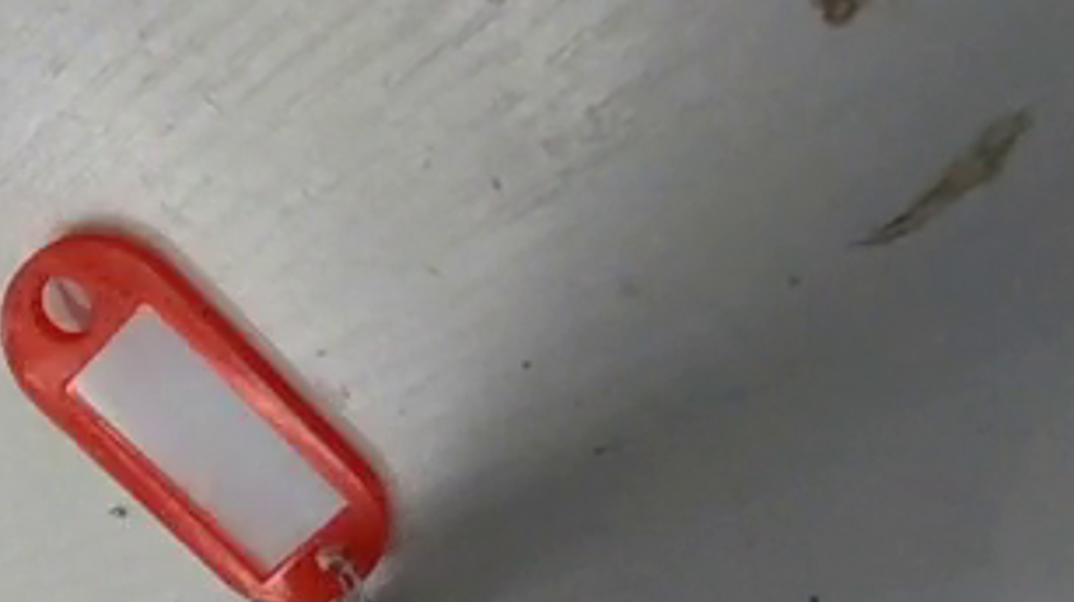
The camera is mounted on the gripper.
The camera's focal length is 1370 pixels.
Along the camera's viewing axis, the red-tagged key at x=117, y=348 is 14.7cm out.
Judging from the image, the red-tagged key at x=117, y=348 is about 4.8cm long.
